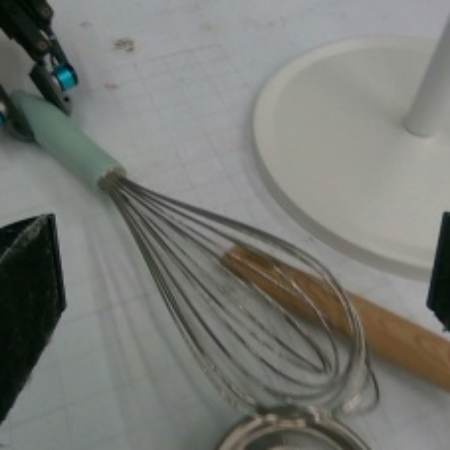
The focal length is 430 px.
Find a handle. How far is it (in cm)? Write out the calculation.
Location: (62, 137)
Endpoints: (49, 154), (75, 126)
Apparent span = sqrt((75 - 49)^2 + (154 - 126)^2) = 38 px
Real span: about 2.3 cm
Depth = focal length * real span / apparent span = 430 * 2.3 / 38 = 26.0 cm
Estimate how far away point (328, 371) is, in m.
0.190
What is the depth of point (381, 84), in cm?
29.5
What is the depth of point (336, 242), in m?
0.225
